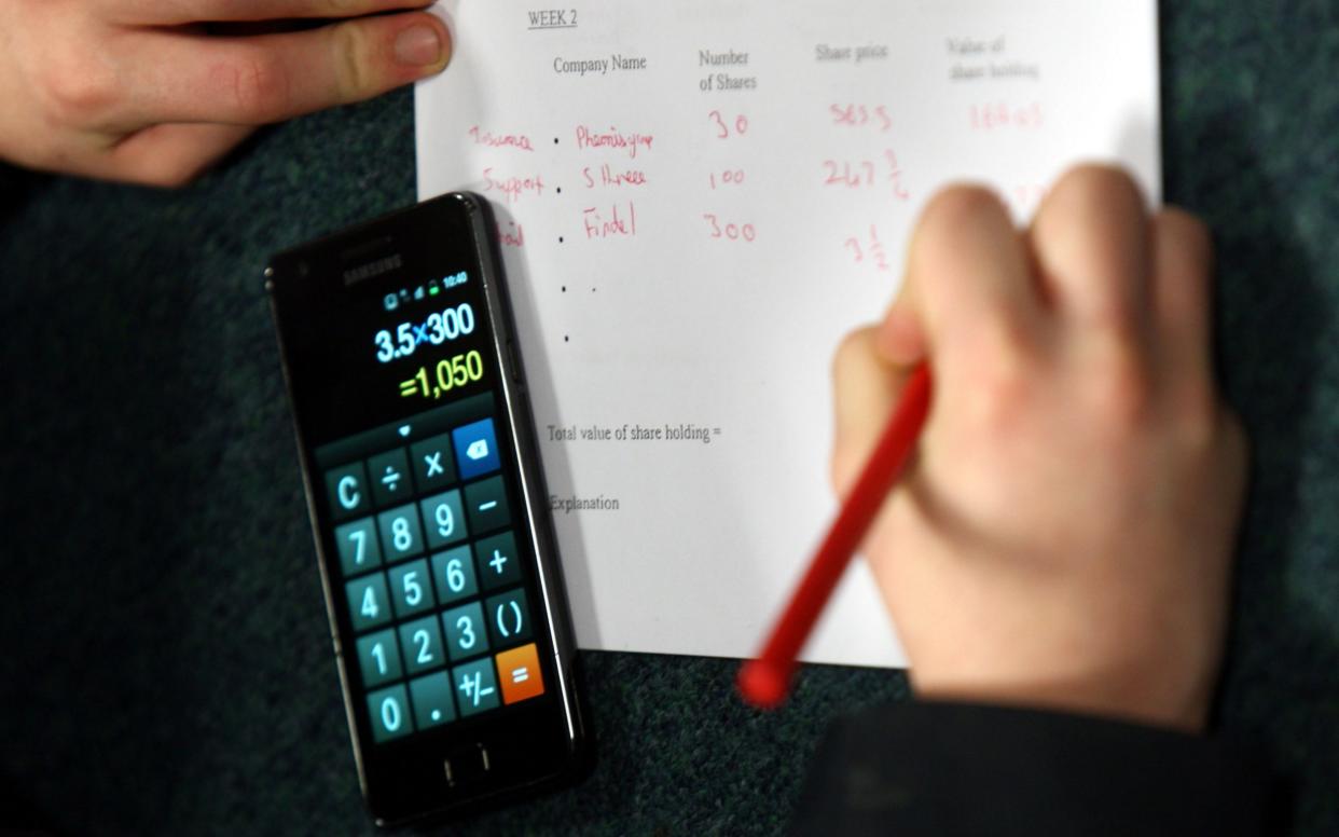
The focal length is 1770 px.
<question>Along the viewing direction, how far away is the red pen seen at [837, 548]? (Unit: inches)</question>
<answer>Its depth is about 11.9 in.</answer>
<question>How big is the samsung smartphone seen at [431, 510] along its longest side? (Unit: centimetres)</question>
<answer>About 12.7 cm, I think.</answer>
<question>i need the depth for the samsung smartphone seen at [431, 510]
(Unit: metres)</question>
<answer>I'd say 0.378 m.</answer>
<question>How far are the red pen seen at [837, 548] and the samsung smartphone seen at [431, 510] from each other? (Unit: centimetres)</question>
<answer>approx 11.0 cm</answer>
